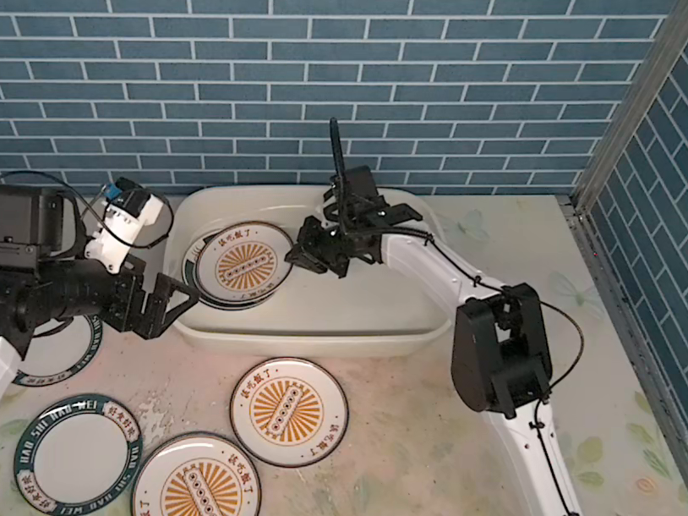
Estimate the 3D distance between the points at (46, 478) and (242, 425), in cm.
28.4
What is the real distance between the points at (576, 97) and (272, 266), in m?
0.611
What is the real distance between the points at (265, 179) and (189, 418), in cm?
51.2
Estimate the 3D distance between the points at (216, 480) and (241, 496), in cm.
4.2
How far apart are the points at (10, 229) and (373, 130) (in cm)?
76.0
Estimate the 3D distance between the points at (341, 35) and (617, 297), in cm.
70.4
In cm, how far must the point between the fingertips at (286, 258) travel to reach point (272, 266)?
2.9
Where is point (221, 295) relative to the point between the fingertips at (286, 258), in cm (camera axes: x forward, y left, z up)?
-2.1, 10.9, -6.3
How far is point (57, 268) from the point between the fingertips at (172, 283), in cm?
16.1
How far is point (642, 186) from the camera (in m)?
1.093
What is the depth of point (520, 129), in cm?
115.1
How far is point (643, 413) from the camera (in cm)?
96.4
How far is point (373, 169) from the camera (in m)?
1.223
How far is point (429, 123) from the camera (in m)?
1.132
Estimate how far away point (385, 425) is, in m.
0.938
